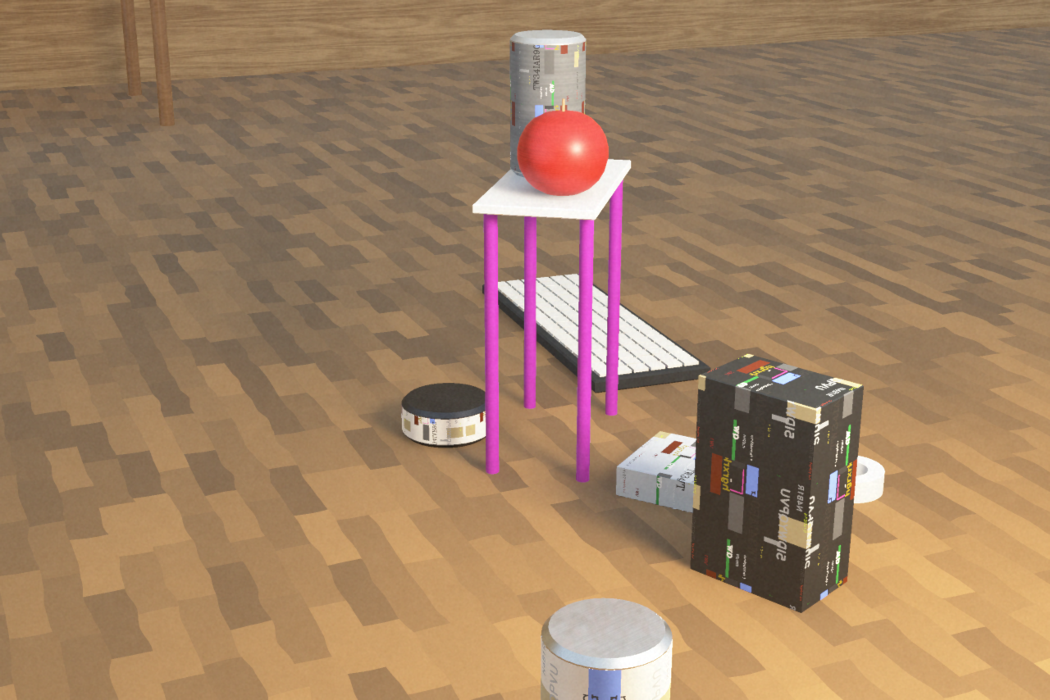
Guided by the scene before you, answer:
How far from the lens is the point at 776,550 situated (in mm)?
1047

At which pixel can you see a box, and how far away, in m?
(775, 479), 1.032 m

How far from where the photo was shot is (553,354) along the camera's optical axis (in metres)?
1.560

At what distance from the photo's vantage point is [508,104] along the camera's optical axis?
3.035 meters

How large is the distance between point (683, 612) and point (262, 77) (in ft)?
8.441

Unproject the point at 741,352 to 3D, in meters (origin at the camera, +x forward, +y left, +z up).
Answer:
(1.575, -0.236, -0.003)

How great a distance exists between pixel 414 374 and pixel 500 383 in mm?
94

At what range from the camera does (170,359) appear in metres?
1.553

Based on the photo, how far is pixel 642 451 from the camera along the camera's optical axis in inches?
49.35

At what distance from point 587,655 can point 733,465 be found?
11.96 inches

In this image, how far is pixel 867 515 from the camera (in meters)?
1.199

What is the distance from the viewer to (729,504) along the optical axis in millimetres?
1066

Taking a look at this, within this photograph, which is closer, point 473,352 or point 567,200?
point 567,200

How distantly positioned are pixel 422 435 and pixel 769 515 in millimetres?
393

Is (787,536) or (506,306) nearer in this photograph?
(787,536)

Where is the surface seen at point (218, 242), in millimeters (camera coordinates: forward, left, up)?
(2002, 425, 150)

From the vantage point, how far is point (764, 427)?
1026 mm

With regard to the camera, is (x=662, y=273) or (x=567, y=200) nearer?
(x=567, y=200)
